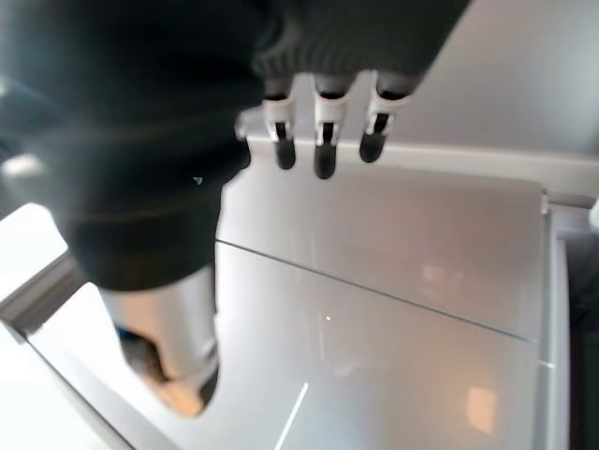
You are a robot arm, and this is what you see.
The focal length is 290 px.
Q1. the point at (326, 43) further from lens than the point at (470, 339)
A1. no

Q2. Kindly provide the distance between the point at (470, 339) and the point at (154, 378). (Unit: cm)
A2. 41.9 cm

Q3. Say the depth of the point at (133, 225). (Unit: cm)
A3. 6.4 cm

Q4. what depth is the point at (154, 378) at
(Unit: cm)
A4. 8.4 cm

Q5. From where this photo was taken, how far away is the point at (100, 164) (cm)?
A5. 5.5 cm

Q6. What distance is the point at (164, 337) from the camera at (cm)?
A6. 7.9 cm

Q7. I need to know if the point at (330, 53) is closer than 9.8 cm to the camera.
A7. yes

